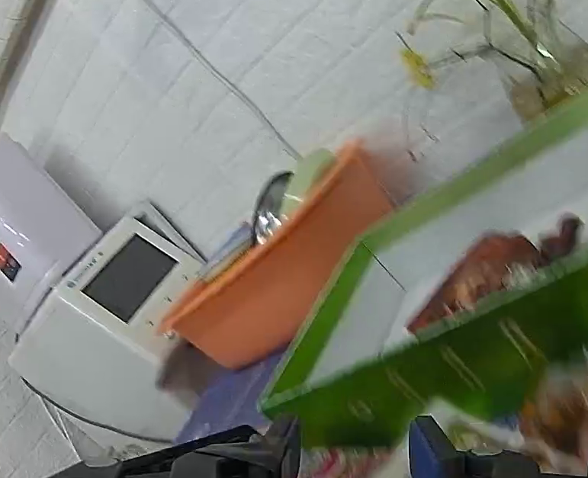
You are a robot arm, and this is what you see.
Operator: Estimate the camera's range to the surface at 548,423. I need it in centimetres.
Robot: 19.3
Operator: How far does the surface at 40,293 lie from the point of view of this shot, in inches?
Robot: 36.2
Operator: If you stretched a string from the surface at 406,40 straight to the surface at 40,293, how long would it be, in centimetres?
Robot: 71.3
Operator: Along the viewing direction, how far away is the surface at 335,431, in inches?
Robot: 13.3
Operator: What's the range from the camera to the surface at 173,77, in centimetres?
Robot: 83.8
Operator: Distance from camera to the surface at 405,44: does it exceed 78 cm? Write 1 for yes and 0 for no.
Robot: 0
